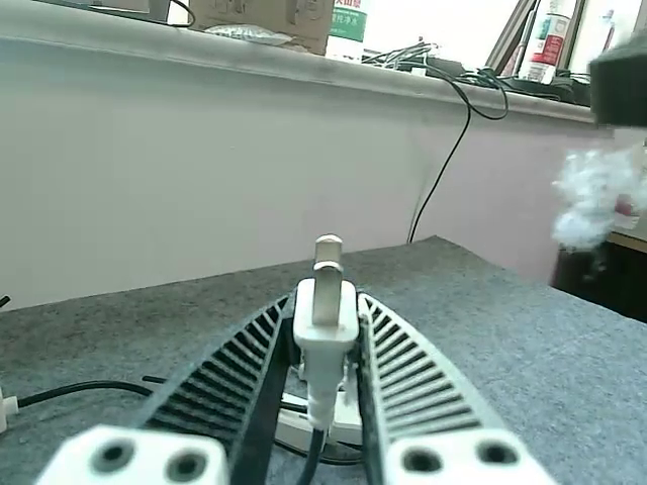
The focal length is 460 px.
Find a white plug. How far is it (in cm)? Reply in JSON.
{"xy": [327, 327], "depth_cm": 11.4}
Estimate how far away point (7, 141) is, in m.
0.399
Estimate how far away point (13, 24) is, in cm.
35.9
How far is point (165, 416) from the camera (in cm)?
8.6
